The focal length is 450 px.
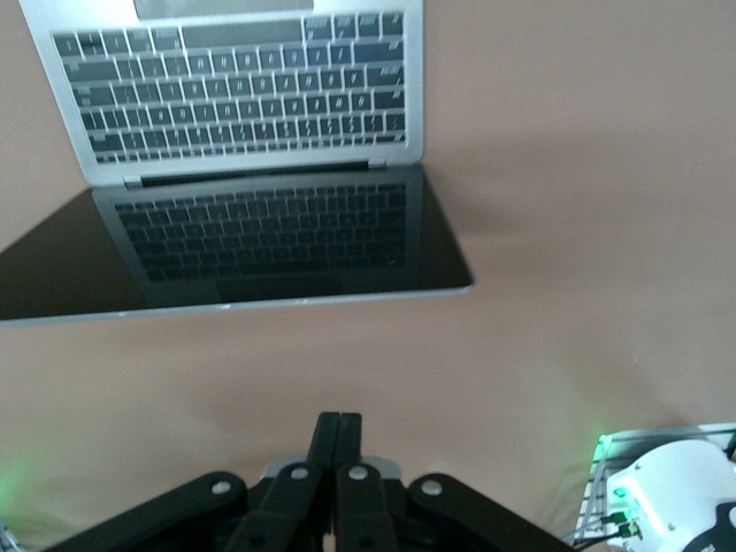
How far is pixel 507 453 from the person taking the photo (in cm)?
59.5

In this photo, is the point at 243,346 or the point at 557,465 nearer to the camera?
the point at 243,346

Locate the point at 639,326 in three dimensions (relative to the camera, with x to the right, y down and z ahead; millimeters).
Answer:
(311, 56, 511)

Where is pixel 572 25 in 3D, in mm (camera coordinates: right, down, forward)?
(167, -209, 365)

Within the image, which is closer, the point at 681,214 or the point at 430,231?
the point at 430,231

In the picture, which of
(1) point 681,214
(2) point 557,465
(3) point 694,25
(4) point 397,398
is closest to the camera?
(3) point 694,25

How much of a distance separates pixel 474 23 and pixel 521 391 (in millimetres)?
407

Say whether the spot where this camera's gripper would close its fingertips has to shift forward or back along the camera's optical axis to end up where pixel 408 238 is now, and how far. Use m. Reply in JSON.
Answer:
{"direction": "forward", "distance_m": 0.121}

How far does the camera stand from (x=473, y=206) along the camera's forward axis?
0.43 m

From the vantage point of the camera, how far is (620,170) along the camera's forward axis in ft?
1.39

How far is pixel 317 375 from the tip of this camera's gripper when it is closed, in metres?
0.36

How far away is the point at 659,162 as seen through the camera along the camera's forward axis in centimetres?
42.3

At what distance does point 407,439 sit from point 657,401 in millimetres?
324

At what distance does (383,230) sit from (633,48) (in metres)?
0.28

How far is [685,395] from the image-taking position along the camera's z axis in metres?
0.56

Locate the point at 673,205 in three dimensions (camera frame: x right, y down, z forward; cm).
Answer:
(30.5, -7.3, 44.4)

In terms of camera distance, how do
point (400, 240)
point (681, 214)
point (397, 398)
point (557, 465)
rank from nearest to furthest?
point (400, 240) → point (681, 214) → point (397, 398) → point (557, 465)

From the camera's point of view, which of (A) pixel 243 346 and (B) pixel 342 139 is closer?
(B) pixel 342 139

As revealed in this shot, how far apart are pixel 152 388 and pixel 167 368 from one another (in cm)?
3.7

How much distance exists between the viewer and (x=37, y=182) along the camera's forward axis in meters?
0.40

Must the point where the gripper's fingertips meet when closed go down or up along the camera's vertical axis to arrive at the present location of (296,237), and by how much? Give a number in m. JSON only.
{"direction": "up", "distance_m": 0.087}

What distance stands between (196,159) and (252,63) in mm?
96

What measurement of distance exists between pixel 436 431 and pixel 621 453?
26.7 cm

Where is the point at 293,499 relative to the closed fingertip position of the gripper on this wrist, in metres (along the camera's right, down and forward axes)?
(-0.008, -0.007, -0.058)

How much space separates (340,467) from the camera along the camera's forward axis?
12.1 centimetres

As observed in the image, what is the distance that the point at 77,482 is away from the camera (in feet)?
1.91

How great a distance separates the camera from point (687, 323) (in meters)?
0.51
